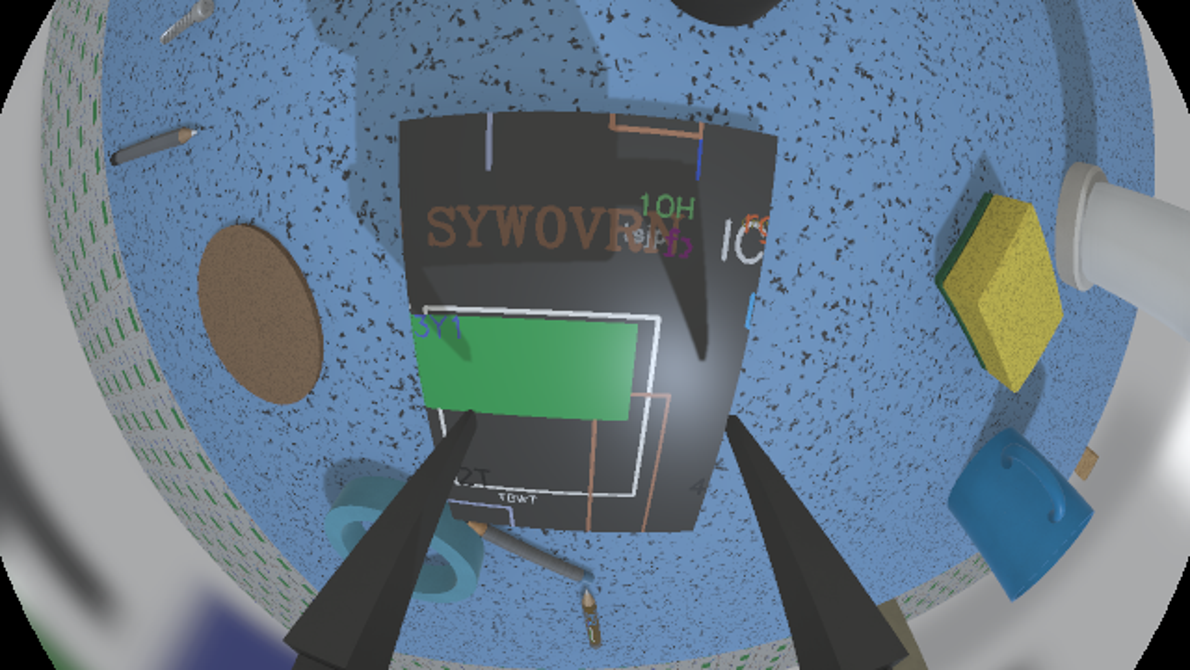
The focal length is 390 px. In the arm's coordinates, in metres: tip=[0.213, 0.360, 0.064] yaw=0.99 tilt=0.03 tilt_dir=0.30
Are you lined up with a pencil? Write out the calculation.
Pencil: pixel (592, 620)
Spot straight below the gripper: (600, 385)
Gap right in the picture ≈ -0.003 m
Gap up in the picture ≈ -0.209 m
Picture right, in the arm's axes = (cos(yaw), sin(yaw)) = (cos(0.99), sin(0.99)) = (0.549, 0.836)
Picture up, in the arm's axes = (-sin(yaw), cos(yaw)) = (-0.836, 0.549)
Move = gap right × picture right + gap up × picture up = -0.003 × (0.549, 0.836) + (-0.209) × (-0.836, 0.549) = (0.173, -0.117) m
Goal = tip + move = (0.213, 0.360) + (0.173, -0.117) = (0.386, 0.243) m
Distance to move = √(0.173² + (-0.117)²) = 0.209 m
Lined up (within 0.02 m)? 0.209 ≥ 0.02, so no
